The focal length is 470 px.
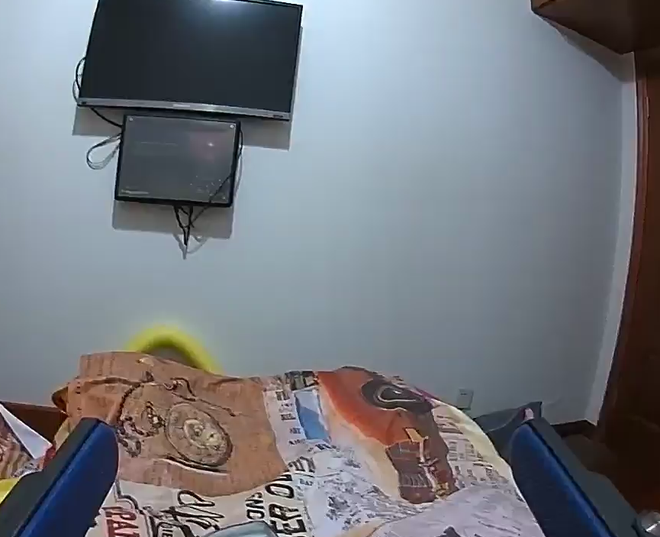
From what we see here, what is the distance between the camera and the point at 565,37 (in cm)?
187.9

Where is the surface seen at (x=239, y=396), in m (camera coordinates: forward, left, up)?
(0.960, 0.193, -0.271)

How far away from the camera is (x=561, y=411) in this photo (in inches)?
83.32

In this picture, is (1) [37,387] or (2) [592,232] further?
(2) [592,232]

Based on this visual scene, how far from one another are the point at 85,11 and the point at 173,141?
0.65 m

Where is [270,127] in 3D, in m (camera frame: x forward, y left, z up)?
(1.582, 0.205, 0.493)

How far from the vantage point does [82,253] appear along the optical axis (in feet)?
4.78

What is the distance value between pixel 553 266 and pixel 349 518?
180.4 centimetres

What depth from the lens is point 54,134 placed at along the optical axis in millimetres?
1382

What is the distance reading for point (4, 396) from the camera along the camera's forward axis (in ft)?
4.64

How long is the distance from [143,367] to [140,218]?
0.81 meters

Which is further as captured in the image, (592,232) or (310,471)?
(592,232)

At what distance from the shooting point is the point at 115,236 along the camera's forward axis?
1485 mm

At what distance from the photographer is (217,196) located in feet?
4.89

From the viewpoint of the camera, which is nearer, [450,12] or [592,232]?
[450,12]

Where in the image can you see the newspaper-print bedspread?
[435,531]

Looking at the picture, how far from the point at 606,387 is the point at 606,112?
4.586 feet

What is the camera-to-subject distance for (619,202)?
2060 millimetres

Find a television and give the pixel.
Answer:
(191, 53)
